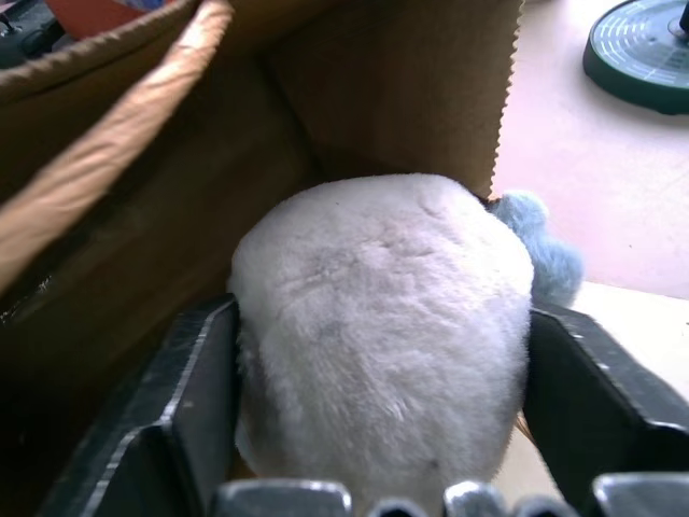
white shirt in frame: 0
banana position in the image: banana not visible
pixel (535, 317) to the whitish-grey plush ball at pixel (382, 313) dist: 31 mm
